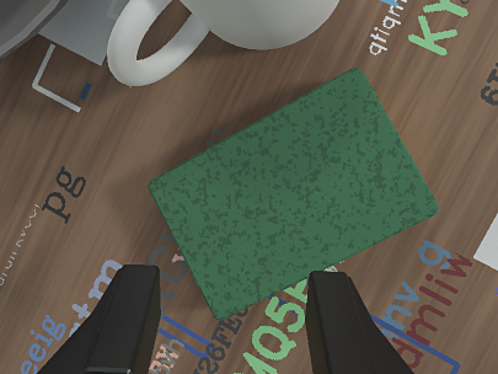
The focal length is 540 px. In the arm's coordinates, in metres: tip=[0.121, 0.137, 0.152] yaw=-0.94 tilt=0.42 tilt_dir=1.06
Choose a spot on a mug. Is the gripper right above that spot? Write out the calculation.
Mug: pixel (233, 6)
Spot straight below the gripper: (277, 237)
Offset right in the picture ≈ -0.012 m
Offset up in the picture ≈ 0.078 m
Picture right, in the arm's axes = (cos(yaw), sin(yaw)) = (cos(-0.94), sin(-0.94)) = (0.590, -0.808)
Picture up, in the arm's axes = (-sin(yaw), cos(yaw)) = (0.808, 0.590)
Move = offset right · picture right + offset up · picture up = -0.012 · (0.590, -0.808) + 0.078 · (0.808, 0.590) = (0.056, 0.056) m
New position = tip + move = (0.121, 0.137) + (0.056, 0.056) = (0.177, 0.193) m
Distance to move = √(0.056² + 0.056²) = 0.079 m
Lined up (within 0.02 m)? 0.079 ≥ 0.02, so no
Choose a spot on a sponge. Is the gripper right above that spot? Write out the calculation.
Sponge: pixel (292, 194)
Spot straight below the gripper: (277, 237)
Offset right in the picture ≈ 0.005 m
Offset up in the picture ≈ 0.017 m
Picture right, in the arm's axes = (cos(yaw), sin(yaw)) = (cos(-0.94), sin(-0.94)) = (0.590, -0.808)
Picture up, in the arm's axes = (-sin(yaw), cos(yaw)) = (0.808, 0.590)
Move = offset right · picture right + offset up · picture up = 0.005 · (0.590, -0.808) + 0.017 · (0.808, 0.590) = (0.017, 0.006) m
New position = tip + move = (0.121, 0.137) + (0.017, 0.006) = (0.138, 0.143) m
Distance to move = √(0.017² + 0.006²) = 0.018 m
Lined up (within 0.02 m)? 0.018 < 0.02, so yes
